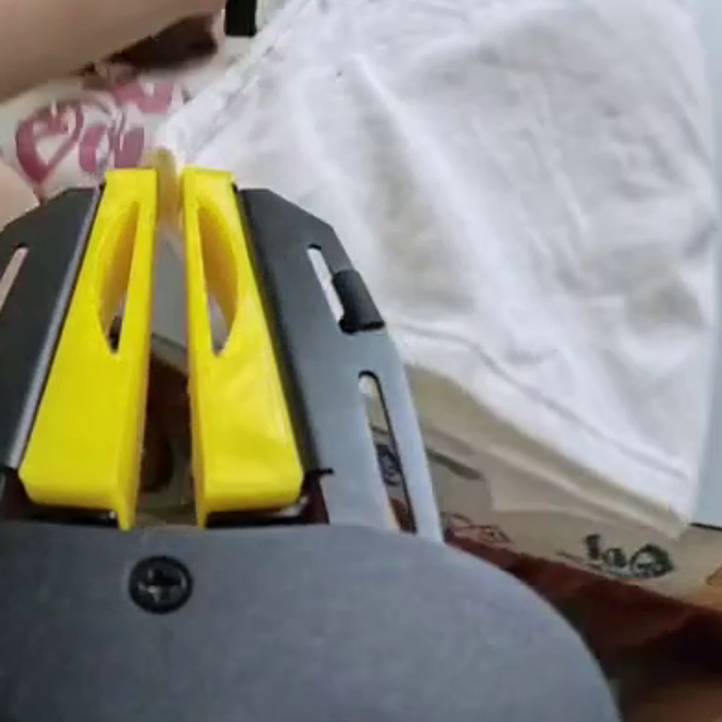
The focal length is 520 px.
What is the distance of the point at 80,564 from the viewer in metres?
0.050

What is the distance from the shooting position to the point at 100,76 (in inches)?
19.41

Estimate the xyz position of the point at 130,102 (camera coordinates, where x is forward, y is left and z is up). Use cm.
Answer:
(46.9, 23.9, 27.2)

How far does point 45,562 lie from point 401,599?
38mm

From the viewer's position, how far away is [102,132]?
0.445 metres

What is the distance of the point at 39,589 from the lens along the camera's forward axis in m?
0.047

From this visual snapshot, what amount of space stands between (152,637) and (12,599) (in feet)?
0.048

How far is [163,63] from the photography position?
520 mm

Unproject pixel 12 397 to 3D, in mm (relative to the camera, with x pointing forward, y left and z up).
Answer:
(63, 47, -8)

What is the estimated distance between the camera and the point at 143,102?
470mm

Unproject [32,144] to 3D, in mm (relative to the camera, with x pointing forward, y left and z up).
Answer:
(437, 341, 216)

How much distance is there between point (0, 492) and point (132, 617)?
0.080 feet

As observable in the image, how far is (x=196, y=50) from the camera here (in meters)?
0.521

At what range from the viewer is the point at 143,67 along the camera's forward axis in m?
0.513

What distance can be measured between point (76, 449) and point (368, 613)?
0.041 meters

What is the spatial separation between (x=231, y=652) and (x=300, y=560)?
0.040 feet

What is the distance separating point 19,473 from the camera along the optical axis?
0.193ft
